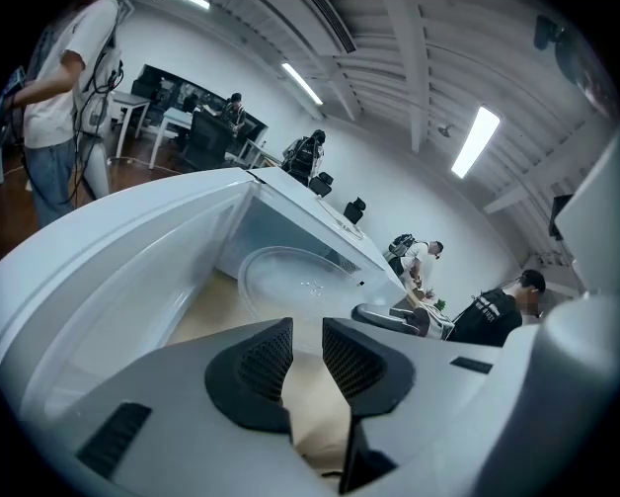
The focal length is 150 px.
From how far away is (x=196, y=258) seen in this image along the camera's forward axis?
0.625 ft

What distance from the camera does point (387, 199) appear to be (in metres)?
2.640

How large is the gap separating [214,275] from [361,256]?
0.348 metres

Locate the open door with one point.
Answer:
(112, 260)

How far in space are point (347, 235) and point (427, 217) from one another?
284.1 cm

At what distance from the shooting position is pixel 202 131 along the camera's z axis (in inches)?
42.01

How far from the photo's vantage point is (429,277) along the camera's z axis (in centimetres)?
222.8

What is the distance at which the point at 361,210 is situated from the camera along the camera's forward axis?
2920mm

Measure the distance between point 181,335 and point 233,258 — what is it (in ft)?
0.678

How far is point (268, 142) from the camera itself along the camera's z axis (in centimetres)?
354.9

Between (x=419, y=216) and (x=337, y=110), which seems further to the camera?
(x=337, y=110)

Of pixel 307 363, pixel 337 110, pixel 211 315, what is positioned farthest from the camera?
pixel 337 110

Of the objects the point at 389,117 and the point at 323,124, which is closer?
the point at 389,117

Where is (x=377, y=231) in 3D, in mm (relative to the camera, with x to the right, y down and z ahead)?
(1329, -329, 2770)

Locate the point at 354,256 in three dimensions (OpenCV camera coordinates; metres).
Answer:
(0.096, 0.017, 0.311)

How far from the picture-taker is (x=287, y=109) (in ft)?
10.147

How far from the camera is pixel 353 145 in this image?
115.36 inches

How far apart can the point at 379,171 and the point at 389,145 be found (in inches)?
24.34
